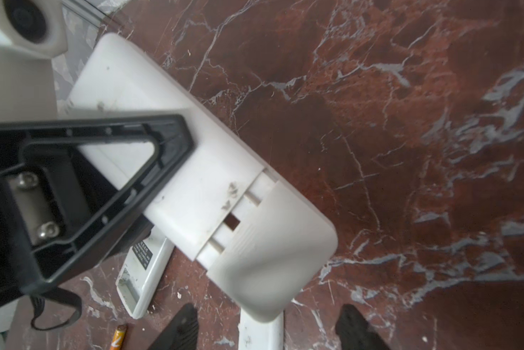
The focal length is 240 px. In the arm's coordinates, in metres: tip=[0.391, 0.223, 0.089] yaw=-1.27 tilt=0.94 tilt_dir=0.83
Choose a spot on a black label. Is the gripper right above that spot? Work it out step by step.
Black label: at (143, 254)
Spot straight below the gripper: (274, 310)
Error right in the image: about -0.189 m
Error up in the image: about 0.024 m
Image right, in the arm's axes = (cos(yaw), sin(yaw)) = (cos(-1.27), sin(-1.27)) = (0.296, -0.955)
Image up, in the arm's axes = (-sin(yaw), cos(yaw)) = (0.955, 0.296)
Move = error right * image right + error up * image up = -0.189 * (0.296, -0.955) + 0.024 * (0.955, 0.296) = (-0.033, 0.188) m
Target = tip + move = (0.391, 0.223) + (-0.033, 0.188) = (0.358, 0.411) m
Distance to move = sqrt((-0.033)^2 + 0.188^2) = 0.191 m
Lined up (within 0.02 m)? 0.191 >= 0.02, so no
